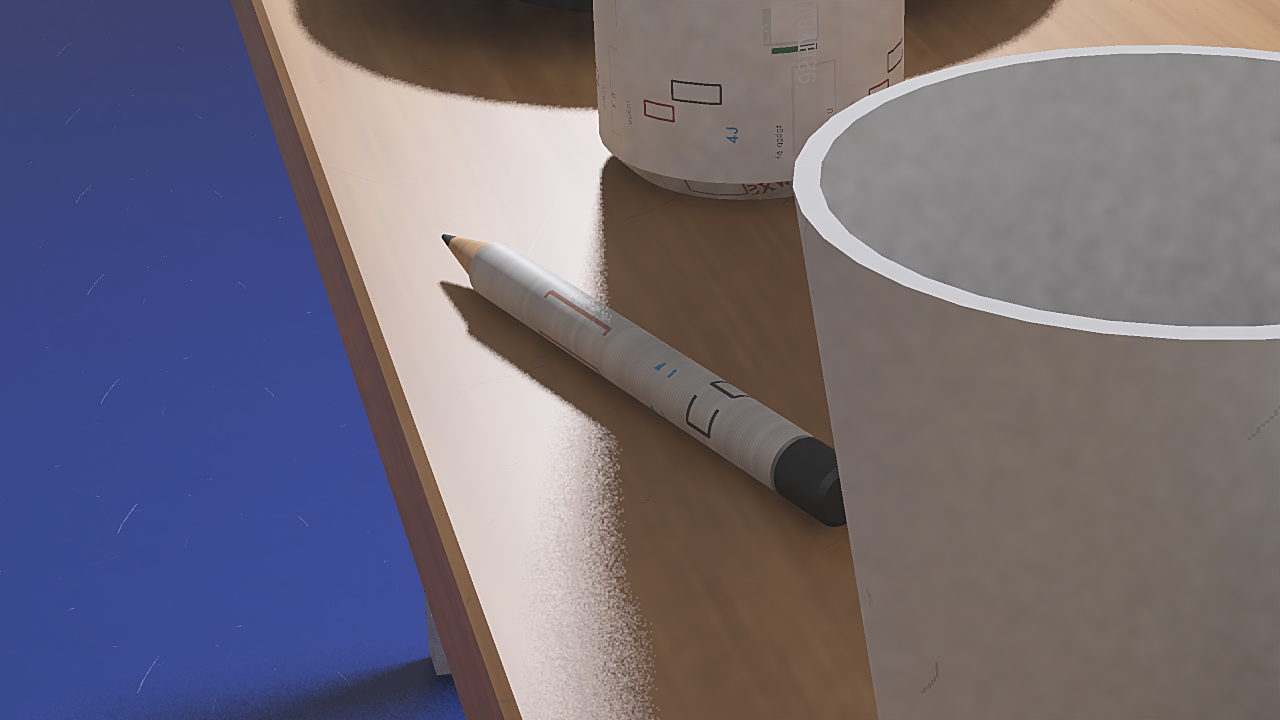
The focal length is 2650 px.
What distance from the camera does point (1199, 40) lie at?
0.617m

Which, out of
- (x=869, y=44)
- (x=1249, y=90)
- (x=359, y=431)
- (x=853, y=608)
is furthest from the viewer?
(x=359, y=431)

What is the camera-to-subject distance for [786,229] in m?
0.526

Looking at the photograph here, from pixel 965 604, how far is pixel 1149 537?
0.083 ft

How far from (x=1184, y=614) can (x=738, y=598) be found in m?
0.132

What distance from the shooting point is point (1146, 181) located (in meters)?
0.335

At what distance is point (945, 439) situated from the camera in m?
0.277

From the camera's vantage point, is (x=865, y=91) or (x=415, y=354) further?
(x=865, y=91)

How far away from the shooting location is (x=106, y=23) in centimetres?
360.7

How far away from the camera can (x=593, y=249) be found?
521mm

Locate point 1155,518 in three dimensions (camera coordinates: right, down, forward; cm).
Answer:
(5.2, 1.6, 26.9)

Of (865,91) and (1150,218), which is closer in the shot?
(1150,218)

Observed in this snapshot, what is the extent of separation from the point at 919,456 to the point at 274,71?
0.381m

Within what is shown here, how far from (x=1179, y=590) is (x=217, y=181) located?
2.858 m

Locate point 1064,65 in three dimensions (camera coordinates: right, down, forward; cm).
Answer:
(5.3, -3.7, 33.0)

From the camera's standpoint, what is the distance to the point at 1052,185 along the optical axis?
334mm

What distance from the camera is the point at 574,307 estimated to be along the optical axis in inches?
18.58
